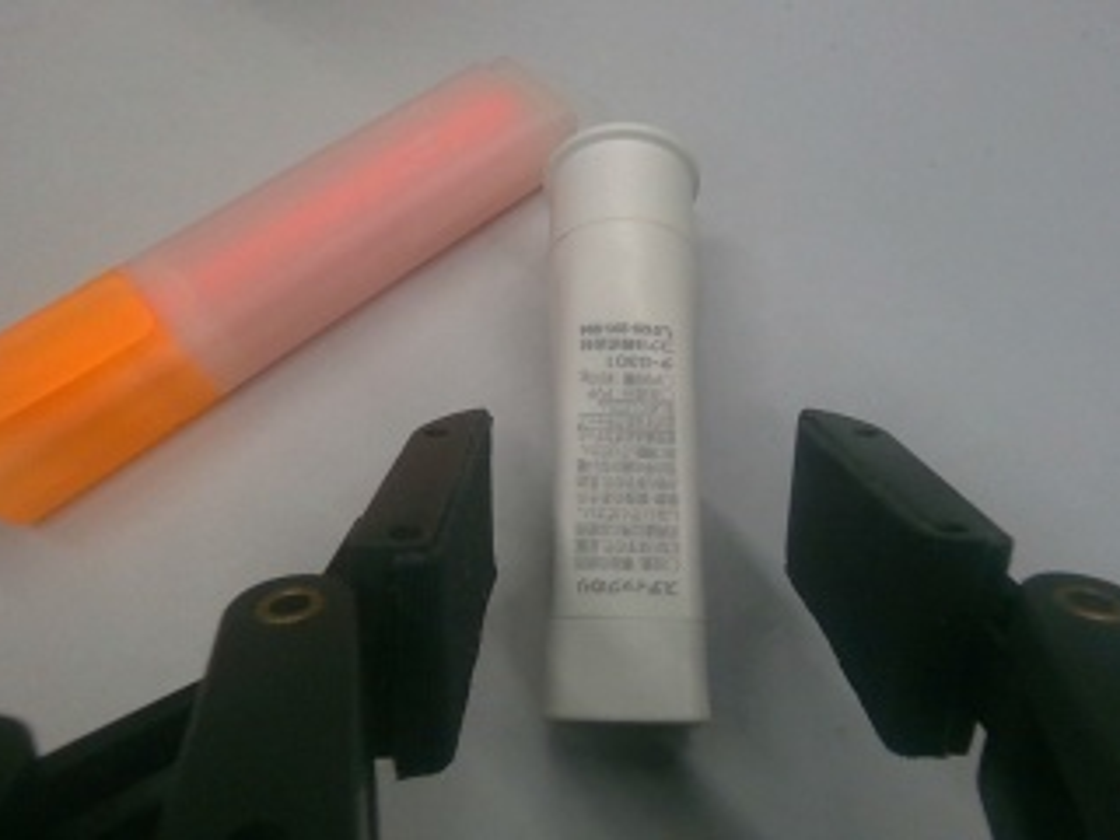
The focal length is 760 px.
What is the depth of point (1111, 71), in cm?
16.5
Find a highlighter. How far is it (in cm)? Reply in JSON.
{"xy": [40, 411], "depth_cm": 10.7}
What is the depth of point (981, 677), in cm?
6.9
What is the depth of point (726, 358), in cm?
13.2
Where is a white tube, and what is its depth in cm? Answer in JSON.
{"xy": [628, 673], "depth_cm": 9.1}
